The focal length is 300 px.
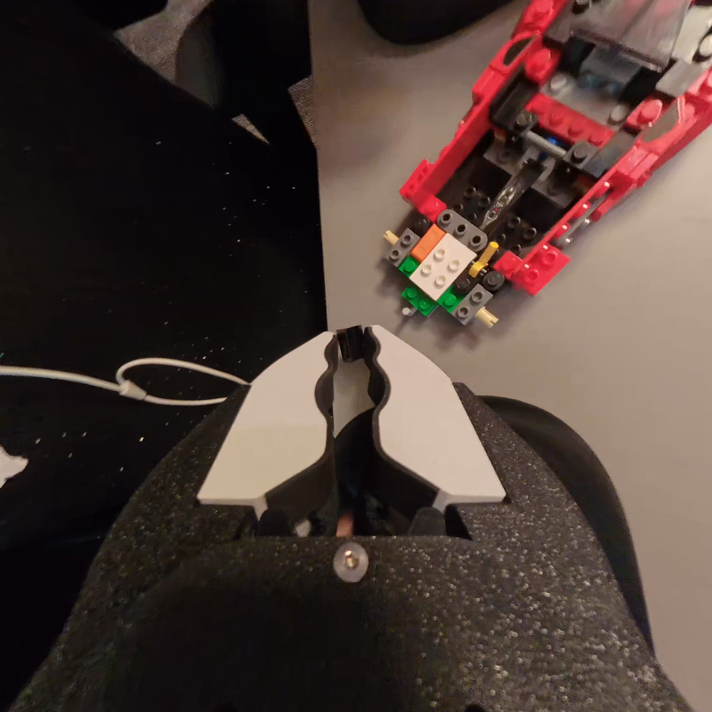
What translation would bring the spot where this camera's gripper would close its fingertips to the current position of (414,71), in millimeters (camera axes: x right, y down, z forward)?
(29, -128, 0)

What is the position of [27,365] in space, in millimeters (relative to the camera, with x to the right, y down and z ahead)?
(-125, 4, 113)

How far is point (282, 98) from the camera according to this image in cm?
28.0

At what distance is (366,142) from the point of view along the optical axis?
15.6 centimetres

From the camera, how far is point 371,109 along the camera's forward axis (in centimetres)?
15.4

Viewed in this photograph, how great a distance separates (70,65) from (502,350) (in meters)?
0.225

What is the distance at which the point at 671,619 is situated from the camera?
0.111 m

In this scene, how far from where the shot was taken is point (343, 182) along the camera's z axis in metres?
0.162

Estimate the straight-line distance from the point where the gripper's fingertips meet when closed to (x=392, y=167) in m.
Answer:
0.088

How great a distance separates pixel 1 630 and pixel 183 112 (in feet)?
0.836

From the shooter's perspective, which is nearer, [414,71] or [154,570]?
[154,570]

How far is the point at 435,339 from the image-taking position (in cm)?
14.5

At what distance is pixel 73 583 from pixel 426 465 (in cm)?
18.8

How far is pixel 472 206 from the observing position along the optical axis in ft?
0.433

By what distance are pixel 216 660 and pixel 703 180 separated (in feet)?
0.604

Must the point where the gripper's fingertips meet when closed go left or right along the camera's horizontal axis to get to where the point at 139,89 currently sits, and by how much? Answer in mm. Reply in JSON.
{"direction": "left", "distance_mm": 106}

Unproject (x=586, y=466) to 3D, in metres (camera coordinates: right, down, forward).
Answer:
(0.085, 0.041, 0.110)

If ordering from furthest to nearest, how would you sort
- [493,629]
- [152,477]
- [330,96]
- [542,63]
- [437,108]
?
[330,96]
[437,108]
[542,63]
[152,477]
[493,629]

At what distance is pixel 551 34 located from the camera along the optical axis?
10.0 cm

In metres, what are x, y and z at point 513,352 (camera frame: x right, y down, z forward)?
(0.069, -0.002, 0.131)

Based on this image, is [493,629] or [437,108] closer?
[493,629]

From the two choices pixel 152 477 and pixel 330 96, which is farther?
pixel 330 96

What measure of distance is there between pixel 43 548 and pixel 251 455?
0.140 metres

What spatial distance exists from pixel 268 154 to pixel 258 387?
172 mm

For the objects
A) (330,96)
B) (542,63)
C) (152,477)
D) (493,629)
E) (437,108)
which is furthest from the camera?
(330,96)

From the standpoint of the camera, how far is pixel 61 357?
11.9cm

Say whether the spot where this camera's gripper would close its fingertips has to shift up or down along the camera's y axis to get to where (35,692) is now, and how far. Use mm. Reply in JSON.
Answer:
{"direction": "down", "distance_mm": 55}
